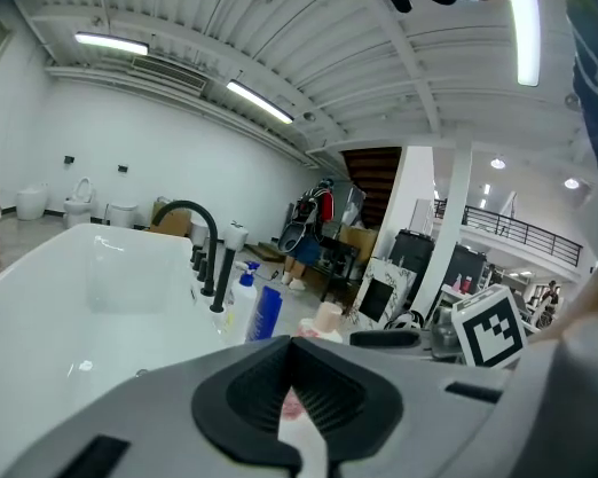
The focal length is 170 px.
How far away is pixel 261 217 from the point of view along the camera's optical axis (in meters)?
4.204

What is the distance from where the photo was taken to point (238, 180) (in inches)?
141.09

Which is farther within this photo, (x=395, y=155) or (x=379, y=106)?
(x=395, y=155)

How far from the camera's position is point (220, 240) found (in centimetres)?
364.5

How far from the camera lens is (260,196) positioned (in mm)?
4028

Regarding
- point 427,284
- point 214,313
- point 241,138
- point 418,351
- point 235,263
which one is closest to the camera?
point 418,351

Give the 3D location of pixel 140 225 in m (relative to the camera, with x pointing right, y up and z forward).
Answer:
(-2.900, 0.319, 2.496)

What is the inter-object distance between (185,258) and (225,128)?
11.380 ft

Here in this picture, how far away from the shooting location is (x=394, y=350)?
139mm

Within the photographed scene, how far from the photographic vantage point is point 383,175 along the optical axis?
334.9 cm

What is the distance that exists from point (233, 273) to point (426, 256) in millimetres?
2665

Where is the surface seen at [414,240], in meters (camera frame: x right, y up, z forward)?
(1.602, 0.009, 2.177)

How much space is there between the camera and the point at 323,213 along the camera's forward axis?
6.893ft

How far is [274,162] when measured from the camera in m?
4.021

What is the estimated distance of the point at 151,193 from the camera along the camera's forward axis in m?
2.521

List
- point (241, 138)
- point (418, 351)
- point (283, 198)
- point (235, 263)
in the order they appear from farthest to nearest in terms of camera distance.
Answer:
point (283, 198)
point (241, 138)
point (235, 263)
point (418, 351)

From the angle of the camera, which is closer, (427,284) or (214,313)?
(214,313)

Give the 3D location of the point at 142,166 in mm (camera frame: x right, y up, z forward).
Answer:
(-2707, 1341, 2303)

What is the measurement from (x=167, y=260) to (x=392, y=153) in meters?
3.563

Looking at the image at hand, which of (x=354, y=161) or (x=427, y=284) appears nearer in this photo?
(x=427, y=284)

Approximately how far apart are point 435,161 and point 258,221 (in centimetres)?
454.9

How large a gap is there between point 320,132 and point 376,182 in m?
1.620

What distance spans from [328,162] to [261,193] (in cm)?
180.9
